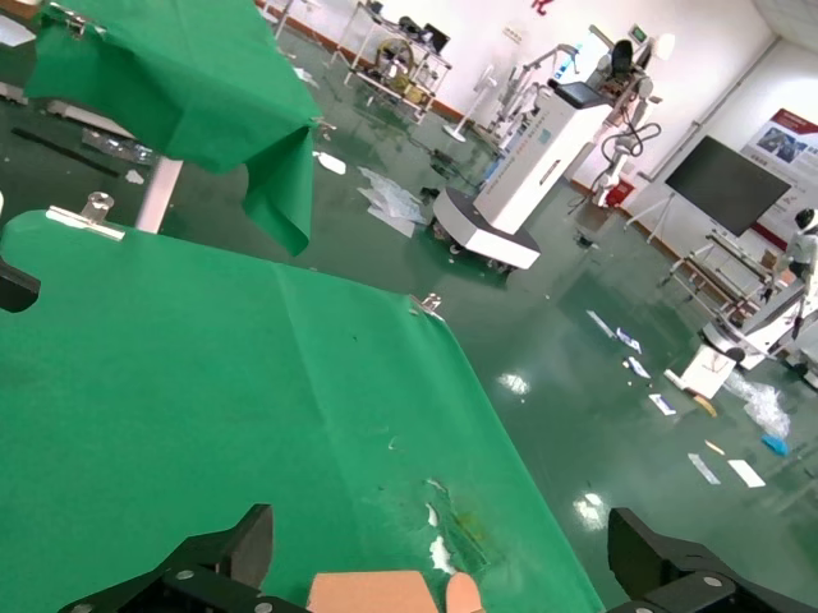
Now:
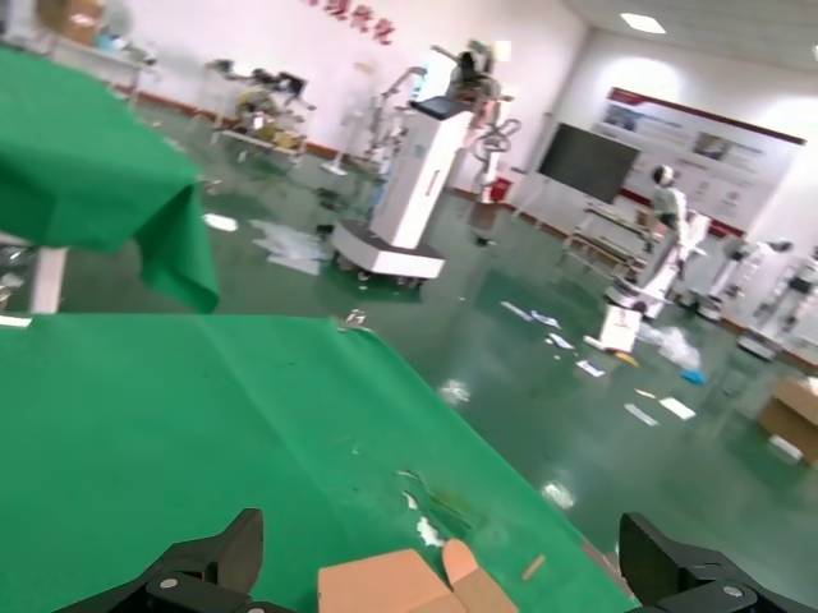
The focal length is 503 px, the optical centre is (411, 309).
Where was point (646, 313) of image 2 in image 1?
[741, 362]
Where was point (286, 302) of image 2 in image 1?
[373, 256]
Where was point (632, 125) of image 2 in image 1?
[788, 155]
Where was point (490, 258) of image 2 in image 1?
[588, 262]
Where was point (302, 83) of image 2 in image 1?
[445, 39]
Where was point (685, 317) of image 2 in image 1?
[786, 378]
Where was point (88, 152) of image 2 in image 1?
[222, 74]
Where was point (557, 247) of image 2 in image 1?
[664, 267]
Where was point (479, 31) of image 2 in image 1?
[646, 19]
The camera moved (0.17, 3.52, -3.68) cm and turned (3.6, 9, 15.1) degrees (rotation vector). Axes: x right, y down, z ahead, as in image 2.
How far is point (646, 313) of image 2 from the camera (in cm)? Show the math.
In image 1: (741, 362)
Lens distortion: small
With the camera's turn undone = (741, 362) rotated by (-3.6, -9, -15.1) degrees = (645, 317)
Shift in y = 317 - 313 = 4 px, too small to triangulate
Depth ≈ 521.1 cm
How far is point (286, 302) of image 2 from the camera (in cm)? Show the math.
In image 1: (373, 256)
Lens distortion: small
With the camera's turn undone = (373, 256) rotated by (-3.6, -9, -15.1) degrees = (284, 309)
Shift in y = 309 - 302 = 7 px, too small to triangulate
Depth ≈ 252.2 cm
